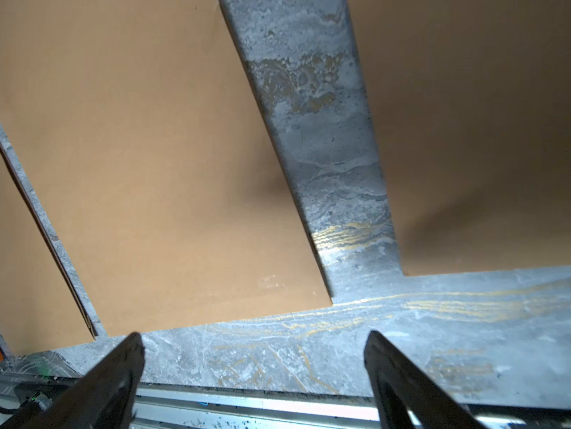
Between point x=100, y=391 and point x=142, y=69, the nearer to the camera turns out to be point x=100, y=391.
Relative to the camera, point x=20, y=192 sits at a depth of twenty-two centimetres.
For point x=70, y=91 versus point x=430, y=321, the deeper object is point x=70, y=91.
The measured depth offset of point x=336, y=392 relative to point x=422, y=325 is three centimetres.
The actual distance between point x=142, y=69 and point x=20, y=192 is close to twenty-one centimetres.
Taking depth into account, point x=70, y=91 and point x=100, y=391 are twenty-one centimetres apart.
